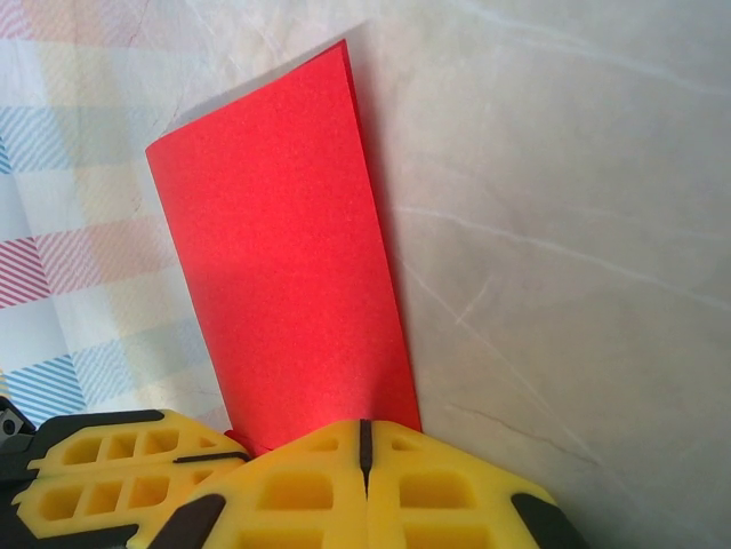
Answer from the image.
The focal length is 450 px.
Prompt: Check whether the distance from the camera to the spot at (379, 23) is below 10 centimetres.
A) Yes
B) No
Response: A)

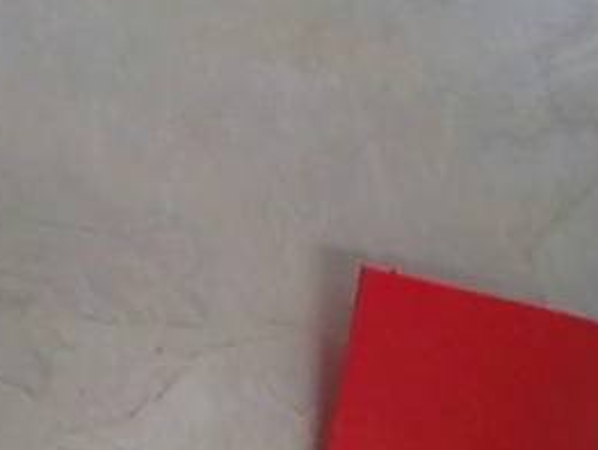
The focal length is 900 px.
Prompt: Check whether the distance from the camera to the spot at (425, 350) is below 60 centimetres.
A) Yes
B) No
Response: A)

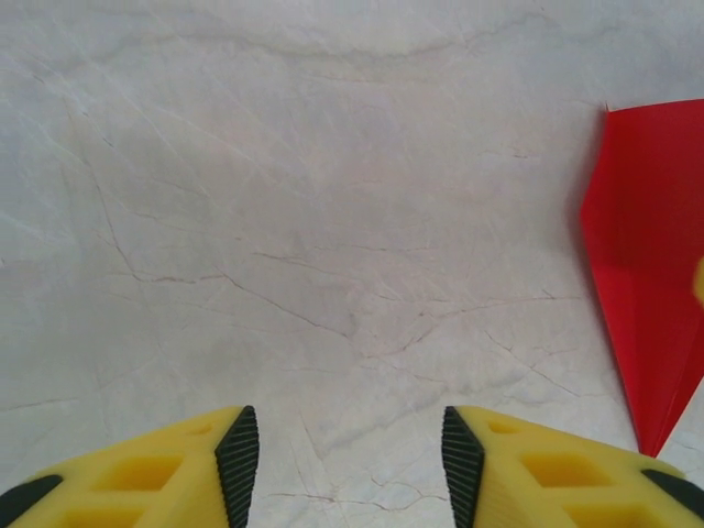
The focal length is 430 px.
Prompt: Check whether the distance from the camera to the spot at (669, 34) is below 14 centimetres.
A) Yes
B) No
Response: B)

